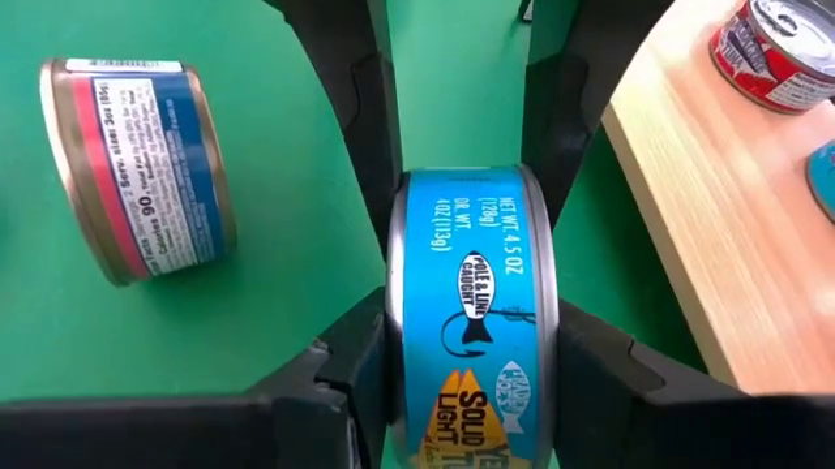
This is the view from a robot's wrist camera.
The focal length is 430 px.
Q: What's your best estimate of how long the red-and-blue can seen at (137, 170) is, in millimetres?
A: 76mm.
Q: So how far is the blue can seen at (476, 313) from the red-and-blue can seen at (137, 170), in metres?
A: 0.116m.
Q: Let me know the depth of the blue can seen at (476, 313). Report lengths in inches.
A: 3.4in.
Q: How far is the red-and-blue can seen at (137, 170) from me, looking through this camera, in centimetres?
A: 13.2cm.
